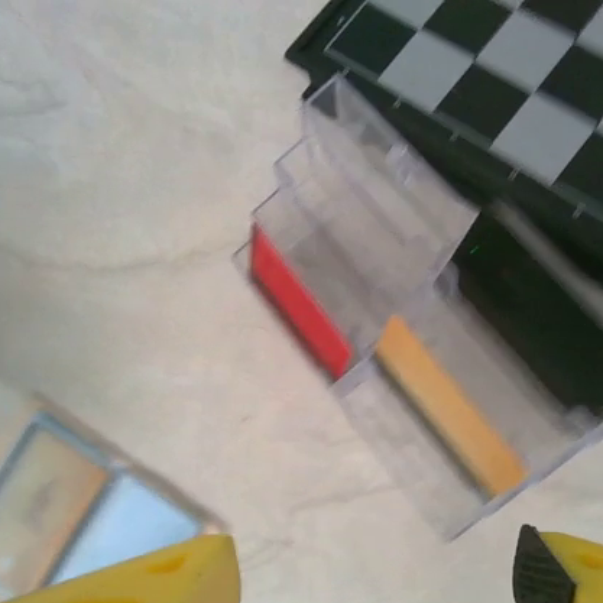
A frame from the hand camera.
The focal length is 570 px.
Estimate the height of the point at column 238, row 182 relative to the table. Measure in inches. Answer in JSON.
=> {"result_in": 0.0}
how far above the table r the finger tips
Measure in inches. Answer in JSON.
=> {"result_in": 8.9}
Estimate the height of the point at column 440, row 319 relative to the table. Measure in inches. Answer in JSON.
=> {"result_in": 2.8}
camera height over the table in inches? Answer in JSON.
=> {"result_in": 12.8}
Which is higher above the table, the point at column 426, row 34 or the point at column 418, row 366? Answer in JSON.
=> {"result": "point at column 418, row 366"}
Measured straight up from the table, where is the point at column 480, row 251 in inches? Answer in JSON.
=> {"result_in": 3.8}
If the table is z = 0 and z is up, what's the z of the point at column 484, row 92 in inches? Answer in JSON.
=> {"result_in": 1.6}
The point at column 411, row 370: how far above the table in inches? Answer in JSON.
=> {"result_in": 2.3}
